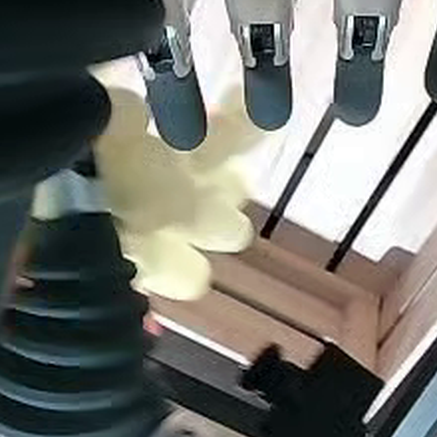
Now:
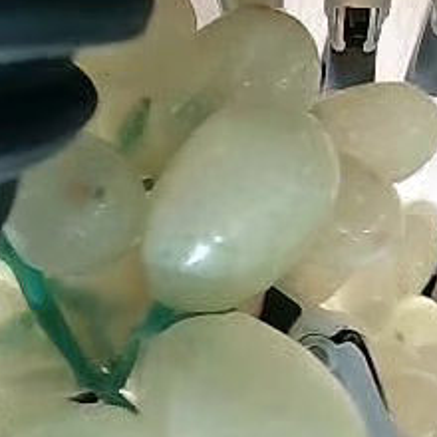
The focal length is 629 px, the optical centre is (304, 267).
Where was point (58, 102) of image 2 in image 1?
on the gripper
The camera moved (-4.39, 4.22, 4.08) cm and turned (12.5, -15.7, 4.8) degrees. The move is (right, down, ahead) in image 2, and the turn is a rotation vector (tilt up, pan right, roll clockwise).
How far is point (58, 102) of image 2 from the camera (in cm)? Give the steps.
Match in image 1: it moves with the camera, so can't triangulate
Depth by eye: about 6.0 cm
